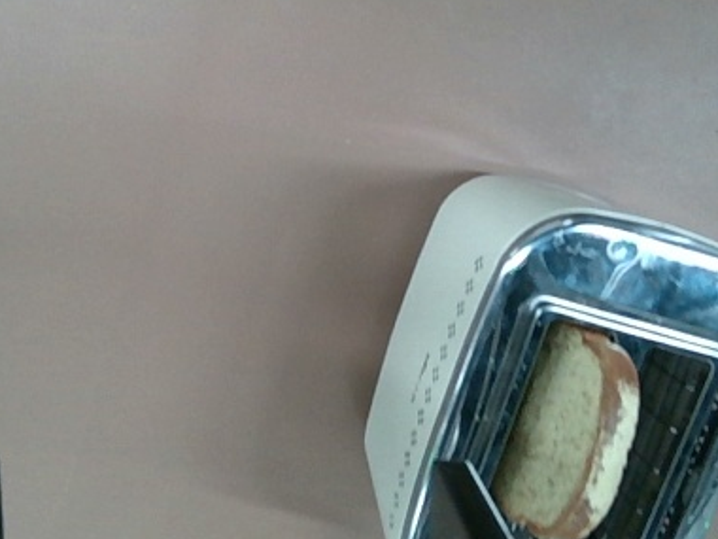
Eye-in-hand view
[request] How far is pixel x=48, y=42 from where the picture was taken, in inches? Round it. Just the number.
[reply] 19
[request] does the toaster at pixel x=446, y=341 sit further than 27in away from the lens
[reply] Nope.
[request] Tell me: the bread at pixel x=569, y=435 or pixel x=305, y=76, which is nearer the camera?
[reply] bread at pixel x=569, y=435
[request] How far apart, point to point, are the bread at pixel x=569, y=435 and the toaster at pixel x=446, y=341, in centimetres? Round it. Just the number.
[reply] 8
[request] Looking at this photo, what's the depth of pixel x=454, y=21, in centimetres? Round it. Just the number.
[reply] 51
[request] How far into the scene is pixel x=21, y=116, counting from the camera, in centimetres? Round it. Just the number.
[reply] 50
